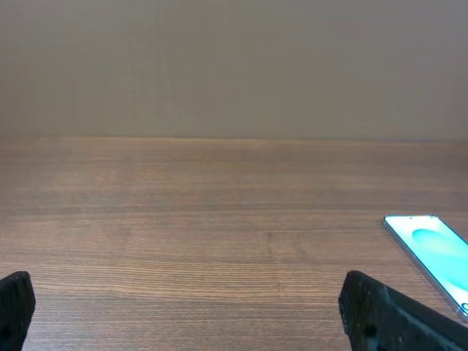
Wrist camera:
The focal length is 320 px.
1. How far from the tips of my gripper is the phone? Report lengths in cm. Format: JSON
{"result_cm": 35.5}
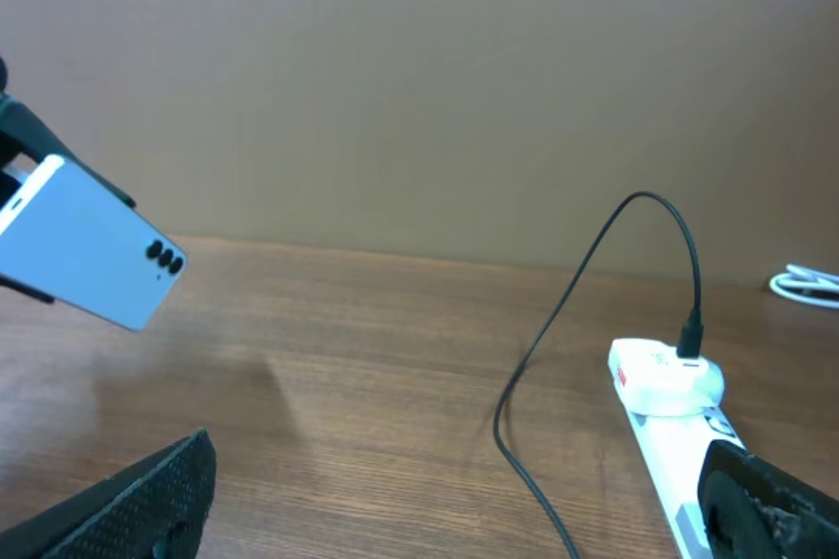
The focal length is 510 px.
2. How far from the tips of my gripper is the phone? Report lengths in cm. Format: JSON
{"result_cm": 29.7}
